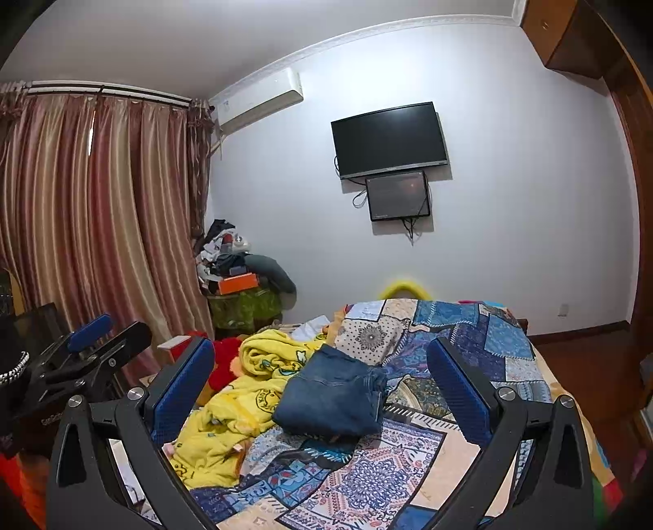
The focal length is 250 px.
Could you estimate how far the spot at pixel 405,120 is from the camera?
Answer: 134.1 cm
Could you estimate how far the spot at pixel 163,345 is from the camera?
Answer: 109.1 cm
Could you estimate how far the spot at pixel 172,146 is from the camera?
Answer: 174.9 cm
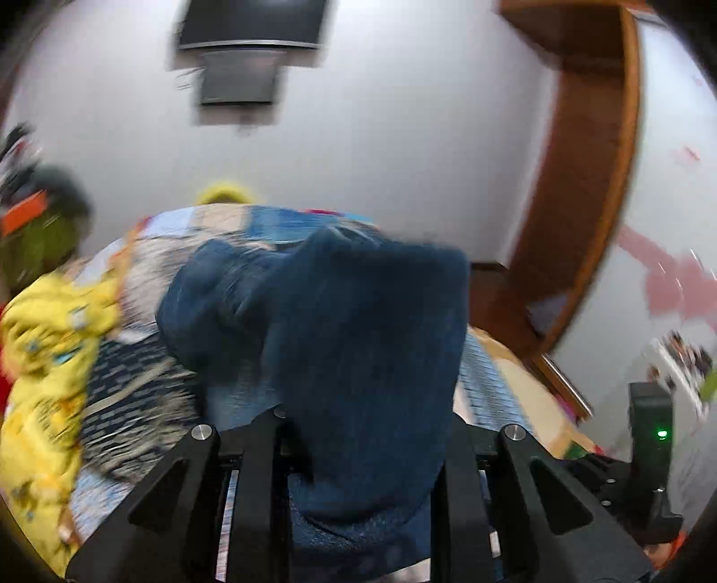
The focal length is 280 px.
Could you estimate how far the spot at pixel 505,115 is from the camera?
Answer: 142.6 cm
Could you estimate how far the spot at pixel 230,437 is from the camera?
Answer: 7.0 cm
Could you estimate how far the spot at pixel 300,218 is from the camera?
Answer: 68.5 cm
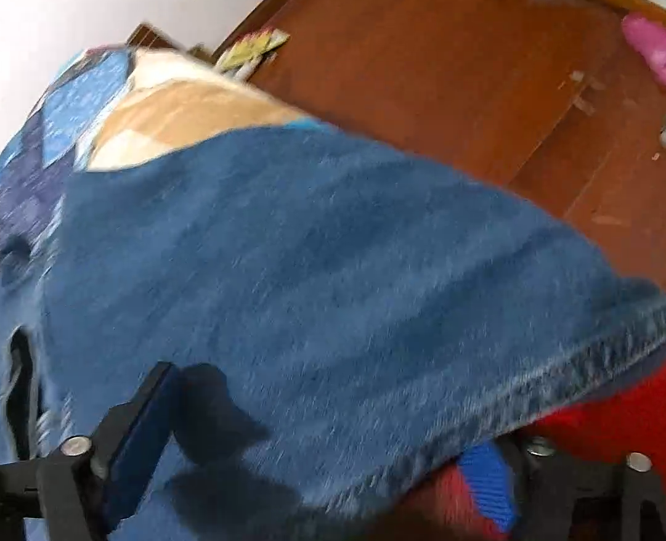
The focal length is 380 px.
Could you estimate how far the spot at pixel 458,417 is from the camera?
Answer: 7.7 cm
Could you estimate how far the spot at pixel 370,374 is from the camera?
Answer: 9.1 cm
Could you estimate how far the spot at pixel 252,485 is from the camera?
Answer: 8.4 cm
